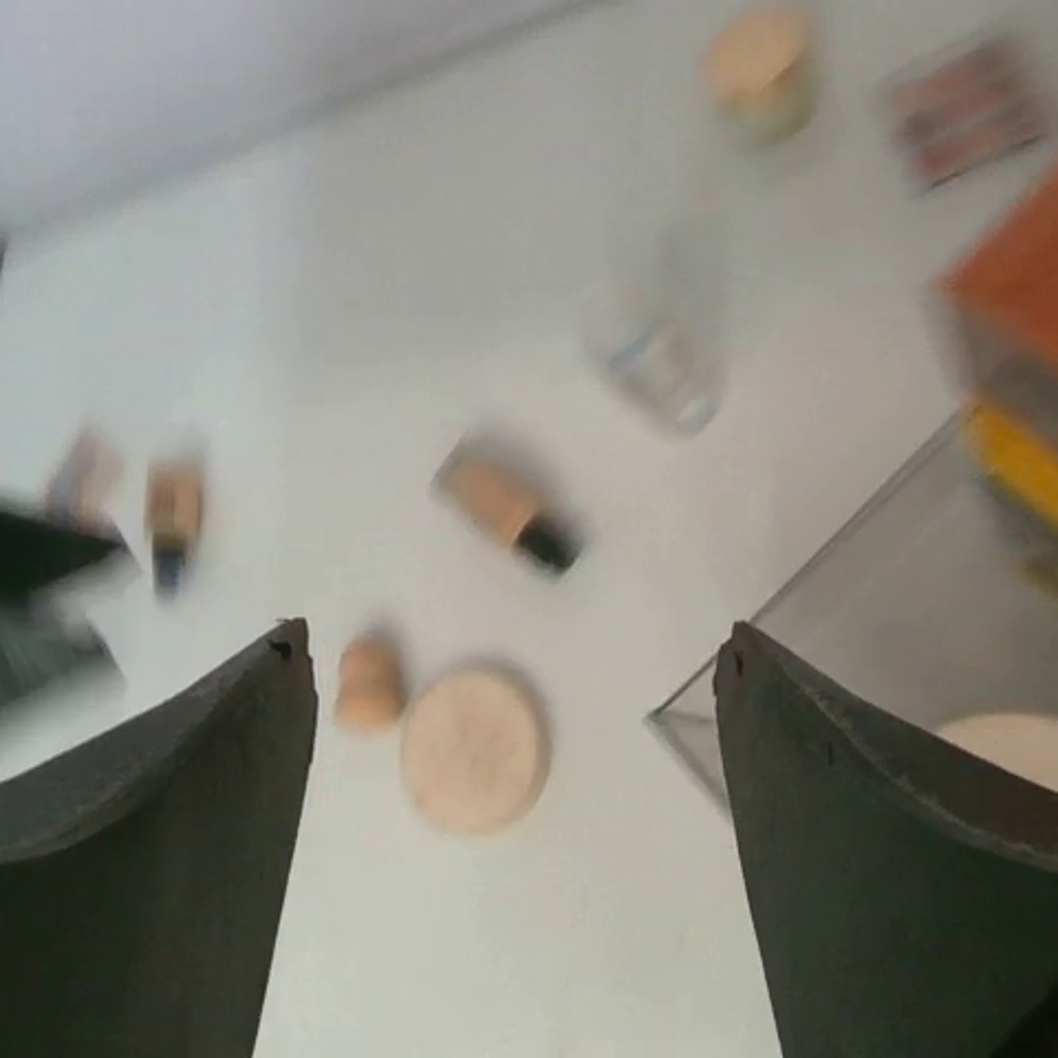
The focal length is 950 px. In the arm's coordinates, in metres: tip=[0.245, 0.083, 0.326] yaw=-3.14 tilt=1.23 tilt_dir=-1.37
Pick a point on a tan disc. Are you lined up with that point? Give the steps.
Tan disc: pixel (474, 765)
Going straight down, the gripper lands at: (872, 746)
Offset right in the picture: about -0.203 m
Offset up in the picture: about -0.005 m
Picture right, in the arm's axes = (cos(yaw), sin(yaw)) = (cos(-3.14), sin(-3.14)) = (-1.000, -0.002)
Picture up, in the arm's axes = (-sin(yaw), cos(yaw)) = (0.002, -1.000)
Move = offset right * picture right + offset up * picture up = -0.203 * (-1.000, -0.002) + (-0.005) * (0.002, -1.000) = (0.203, 0.005) m
New position = tip + move = (0.245, 0.083) + (0.203, 0.005) = (0.448, 0.088) m
Length of the move = sqrt(0.203^2 + 0.005^2) = 0.203 m
Lined up (within 0.02 m)? 0.203 >= 0.02, so no
